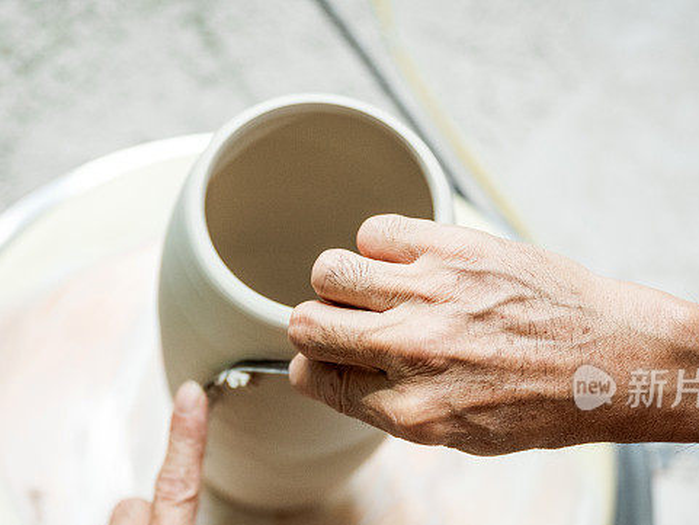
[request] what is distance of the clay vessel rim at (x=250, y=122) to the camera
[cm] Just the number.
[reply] 46.1
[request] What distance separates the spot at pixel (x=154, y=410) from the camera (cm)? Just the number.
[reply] 62.2
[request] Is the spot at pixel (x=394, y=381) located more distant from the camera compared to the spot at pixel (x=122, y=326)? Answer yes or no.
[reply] no
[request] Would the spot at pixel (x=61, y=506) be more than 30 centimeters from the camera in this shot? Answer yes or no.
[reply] yes
